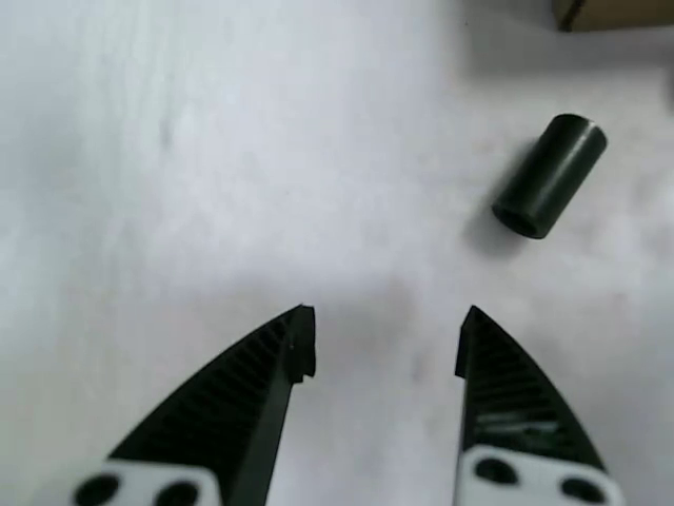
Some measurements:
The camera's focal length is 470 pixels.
(1) The point at (253, 191) to the black sleeve at (549, 176), how far, in centimetres? Just the number.
Solution: 9.2
(2) Taking the point at (519, 357) as the reference, how far behind it is the black sleeve at (549, 176) in depth, in centimetres? Just the number.
Solution: 3.0
(3) closer one? the point at (5, 111) / the point at (360, 356)
Solution: point at (360, 356)
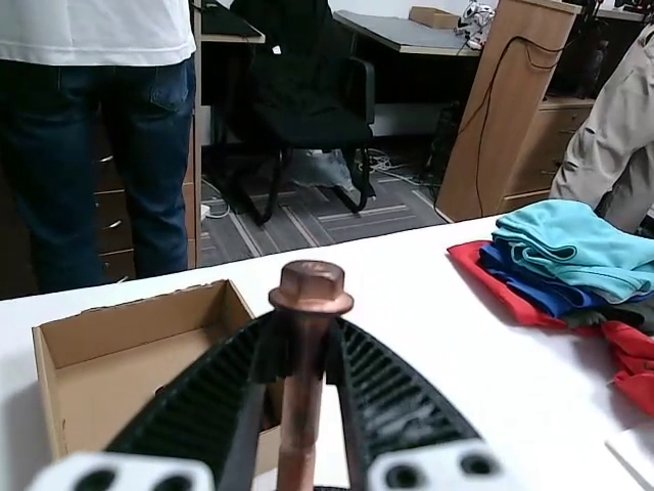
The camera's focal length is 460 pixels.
(4) The point at (481, 61) to the copper bolt at (306, 358), how far, in centimetres? Just the number.
Solution: 205.7
(5) Taking the point at (5, 429) as the reference, how far behind it is the point at (481, 61) in depth, in centimetres? Just the number.
Solution: 158.5
(6) closer one? the copper bolt at (306, 358) / the point at (335, 192)
Solution: copper bolt at (306, 358)
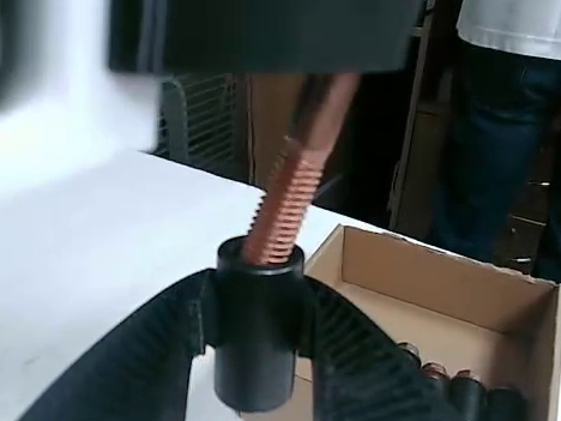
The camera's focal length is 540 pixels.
(7) The cardboard box at (427, 299) to the black sleeve at (258, 340), how far, in centimetres? Just the number.
Solution: 29.9
(8) Taking the black sleeve at (258, 340) as the reference, how far behind it is the cardboard box at (427, 299) in depth, in centimetres? Just the number.
Solution: 27.4
(9) closer one? the point at (477, 130) / the point at (555, 377)
Solution: point at (555, 377)
